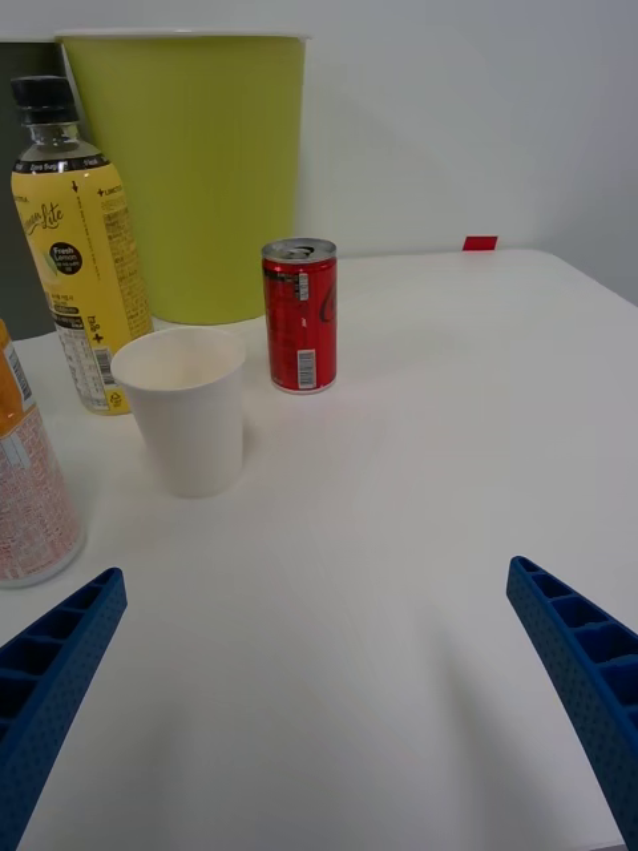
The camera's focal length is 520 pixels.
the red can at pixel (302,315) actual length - 4 in
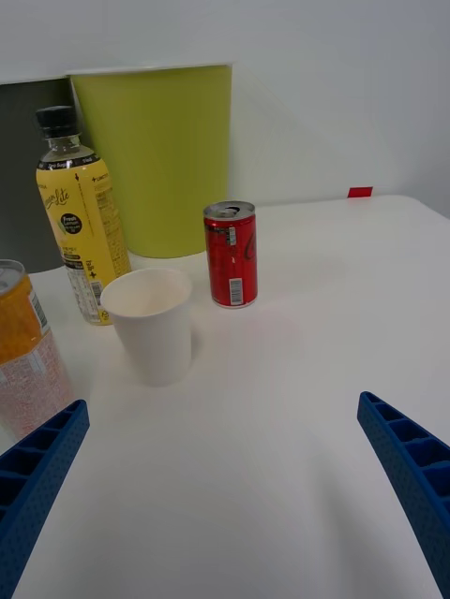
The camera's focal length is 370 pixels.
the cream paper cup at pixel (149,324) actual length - 4 in
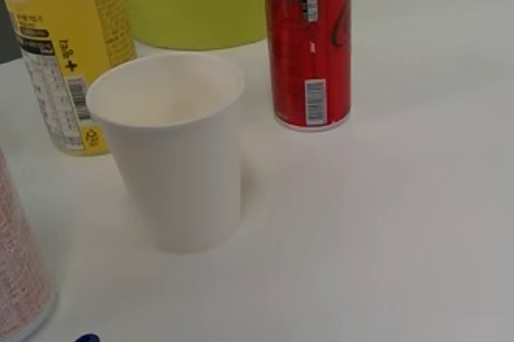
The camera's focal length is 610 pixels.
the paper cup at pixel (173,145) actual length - 4 in
